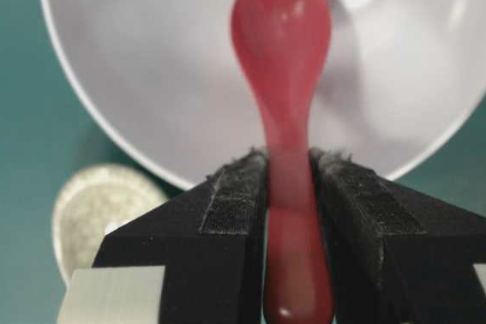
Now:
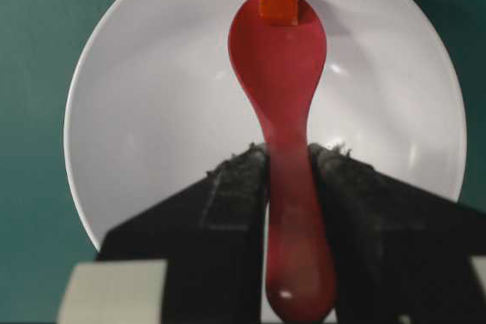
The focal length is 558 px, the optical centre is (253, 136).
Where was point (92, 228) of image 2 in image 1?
[76, 70]
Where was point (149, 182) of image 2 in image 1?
[142, 22]
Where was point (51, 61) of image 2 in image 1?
out of view
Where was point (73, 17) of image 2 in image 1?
out of view
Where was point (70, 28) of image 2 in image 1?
out of view
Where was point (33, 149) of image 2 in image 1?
out of view
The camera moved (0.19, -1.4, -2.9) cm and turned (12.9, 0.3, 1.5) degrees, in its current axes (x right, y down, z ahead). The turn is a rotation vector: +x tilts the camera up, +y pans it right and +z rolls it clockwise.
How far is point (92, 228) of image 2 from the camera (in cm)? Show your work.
Match in image 1: (76, 70)
Lens distortion: small
Corrected for the turn = (76, 70) rotated by (-12.9, -0.3, -1.5) degrees = (73, 201)
Parallax in y = 201 - 228 = -27 px
Pixels from centre = 201 - 136 = 65 px
Depth = (focal length × move down - pixels from centre × move ahead) / parallax = (558 × (-1.4) - 65 × (-2.9)) / (-27) = (-781.2 - (-188.5)) / (-27) = -592.7 / (-27) = 22.0 cm
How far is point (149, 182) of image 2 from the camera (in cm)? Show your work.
Match in image 1: (142, 22)
Lens distortion: small
Corrected for the turn = (142, 22) rotated by (-12.9, -0.3, -1.5) degrees = (140, 152)
Parallax in y = 152 - 182 = -30 px
Pixels from centre = 152 - 136 = 16 px
Depth = (focal length × move down - pixels from centre × move ahead) / parallax = (558 × (-1.4) - 16 × (-2.9)) / (-30) = (-781.2 - (-46.4)) / (-30) = -734.8 / (-30) = 24.5 cm
